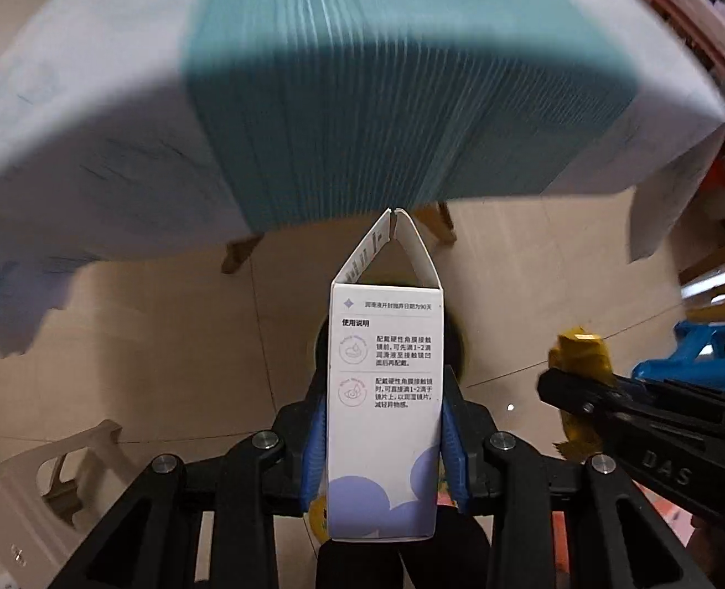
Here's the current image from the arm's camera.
**Question:** Can you tell how far the spot at (217,110) is from the camera?
**Answer:** about 106 millimeters

**Question:** Guess how far the spot at (311,423) is from the lens.
**Answer:** about 89 millimeters

**Question:** Along the viewing direction, how far away is the spot at (294,336)?
**Answer:** about 709 millimeters

**Question:** Say the depth of the spot at (256,50).
**Answer:** about 91 millimeters

**Question:** For the spot at (374,546) and the spot at (548,394), whose distance to the camera is larger?
**Answer:** the spot at (374,546)

